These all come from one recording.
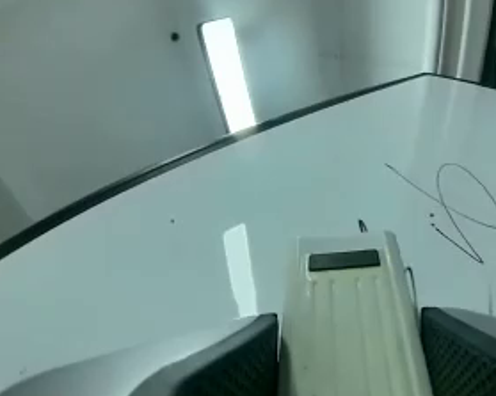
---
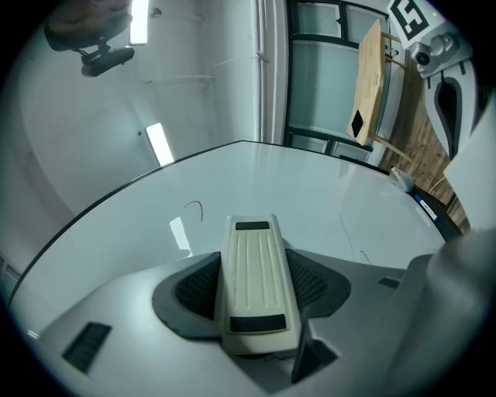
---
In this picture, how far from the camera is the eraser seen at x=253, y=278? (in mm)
about 70 mm
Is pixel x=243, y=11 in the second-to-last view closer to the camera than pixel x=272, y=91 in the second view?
no
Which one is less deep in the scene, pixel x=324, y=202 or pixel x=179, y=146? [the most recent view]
pixel x=324, y=202
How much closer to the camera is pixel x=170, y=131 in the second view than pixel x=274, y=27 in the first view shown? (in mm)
465 mm
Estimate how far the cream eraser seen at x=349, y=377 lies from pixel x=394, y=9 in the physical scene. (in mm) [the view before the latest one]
about 2327 mm
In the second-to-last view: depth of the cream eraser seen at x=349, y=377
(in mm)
about 69 mm
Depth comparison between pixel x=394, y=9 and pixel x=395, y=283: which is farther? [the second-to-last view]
pixel x=394, y=9
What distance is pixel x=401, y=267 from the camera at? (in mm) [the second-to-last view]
about 89 mm
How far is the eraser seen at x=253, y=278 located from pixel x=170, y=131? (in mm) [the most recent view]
about 2352 mm
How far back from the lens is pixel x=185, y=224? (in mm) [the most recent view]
about 140 mm
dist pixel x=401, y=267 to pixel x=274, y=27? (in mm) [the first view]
about 2456 mm
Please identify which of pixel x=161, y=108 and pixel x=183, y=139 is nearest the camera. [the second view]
pixel x=161, y=108
